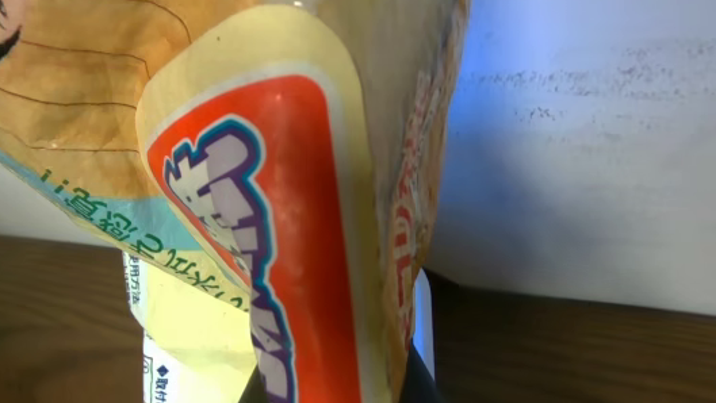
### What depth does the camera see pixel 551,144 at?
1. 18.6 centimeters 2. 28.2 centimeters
1. 18.6 centimeters

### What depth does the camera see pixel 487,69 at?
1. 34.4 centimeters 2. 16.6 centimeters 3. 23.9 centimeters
2. 16.6 centimeters

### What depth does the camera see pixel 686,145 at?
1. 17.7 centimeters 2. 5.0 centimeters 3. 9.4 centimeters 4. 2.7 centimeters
1. 17.7 centimeters

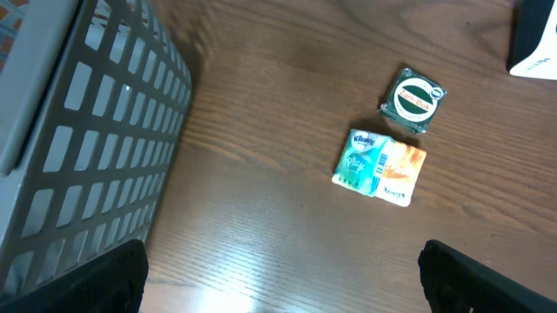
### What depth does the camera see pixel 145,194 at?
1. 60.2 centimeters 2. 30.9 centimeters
2. 30.9 centimeters

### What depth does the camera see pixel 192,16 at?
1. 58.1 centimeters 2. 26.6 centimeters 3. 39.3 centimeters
3. 39.3 centimeters

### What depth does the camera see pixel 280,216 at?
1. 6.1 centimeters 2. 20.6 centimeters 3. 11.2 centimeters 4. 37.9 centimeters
4. 37.9 centimeters

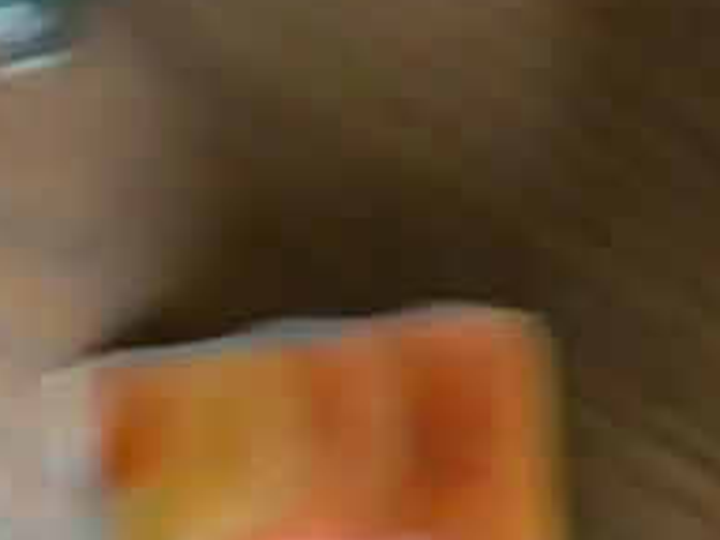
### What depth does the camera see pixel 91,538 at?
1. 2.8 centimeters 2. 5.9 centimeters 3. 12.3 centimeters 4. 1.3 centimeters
3. 12.3 centimeters

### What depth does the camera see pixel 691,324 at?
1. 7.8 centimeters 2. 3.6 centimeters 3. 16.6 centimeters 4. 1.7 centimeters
3. 16.6 centimeters

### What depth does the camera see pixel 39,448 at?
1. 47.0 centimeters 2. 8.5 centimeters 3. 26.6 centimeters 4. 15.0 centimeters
4. 15.0 centimeters

